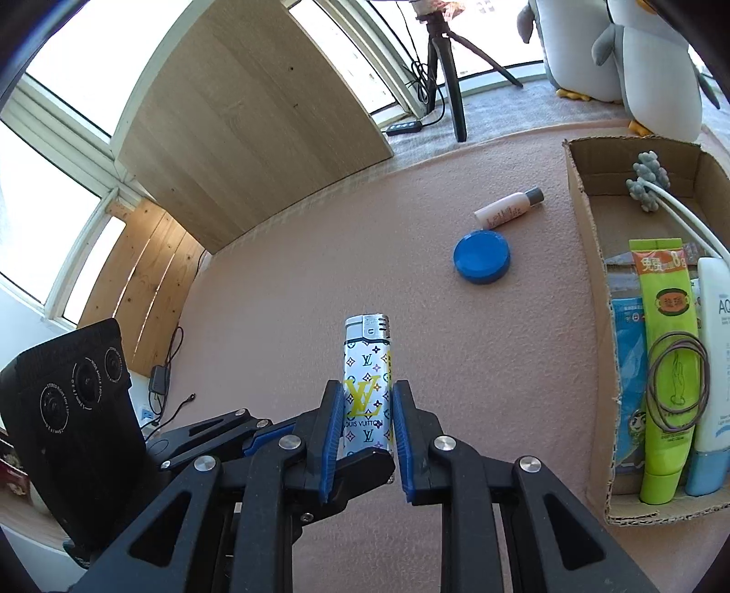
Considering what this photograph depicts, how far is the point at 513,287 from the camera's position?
204 mm

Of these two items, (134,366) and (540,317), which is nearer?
(540,317)

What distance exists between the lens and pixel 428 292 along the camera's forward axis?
0.249m

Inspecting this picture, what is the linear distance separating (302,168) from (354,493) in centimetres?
47.5

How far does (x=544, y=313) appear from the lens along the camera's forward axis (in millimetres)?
181

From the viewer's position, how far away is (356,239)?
0.339 metres

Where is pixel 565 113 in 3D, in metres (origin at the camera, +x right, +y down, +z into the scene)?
(0.268, -0.274, 0.232)

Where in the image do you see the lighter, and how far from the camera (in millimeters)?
[367, 383], 122 millimeters

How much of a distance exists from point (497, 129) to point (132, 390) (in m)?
0.909

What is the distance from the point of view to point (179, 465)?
10.1 centimetres

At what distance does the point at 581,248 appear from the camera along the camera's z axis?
0.581 feet

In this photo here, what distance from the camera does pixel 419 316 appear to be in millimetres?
245

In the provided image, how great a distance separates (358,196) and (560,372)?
0.340 meters

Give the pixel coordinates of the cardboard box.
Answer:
(588, 256)

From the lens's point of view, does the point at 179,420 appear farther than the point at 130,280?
No

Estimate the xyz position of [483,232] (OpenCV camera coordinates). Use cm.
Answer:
(10.3, -7.3, 22.4)

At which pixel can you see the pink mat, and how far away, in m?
[283,283], 0.392 m

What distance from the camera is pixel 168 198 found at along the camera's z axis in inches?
20.46

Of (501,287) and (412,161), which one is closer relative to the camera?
(501,287)

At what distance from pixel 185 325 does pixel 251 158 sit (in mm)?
423
